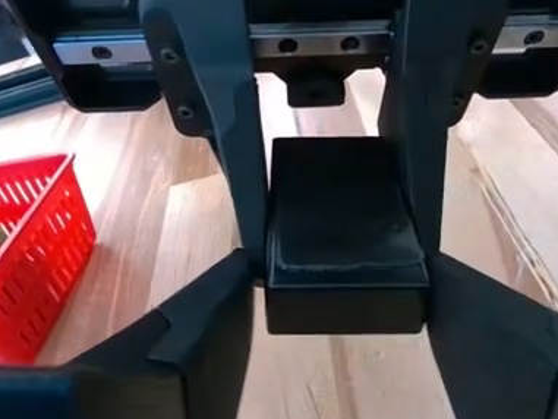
[INFO] camera proximity the spot at pixel <63, 315> vs the spot at pixel <192, 100>: spot at pixel <192, 100>
[INFO] the black rectangular block located at <344, 236> distance from viewpoint (cm): 10.7
[INFO] sensor-to-spot at pixel <201, 167> distance (cm): 32.2
[INFO] line length the spot at pixel <325, 178> to the black rectangular block located at <344, 236> (cm): 2.2
[INFO] depth of the spot at pixel <476, 342> (cm): 7.9
[INFO] range to the spot at pixel <325, 178> (cm): 12.4
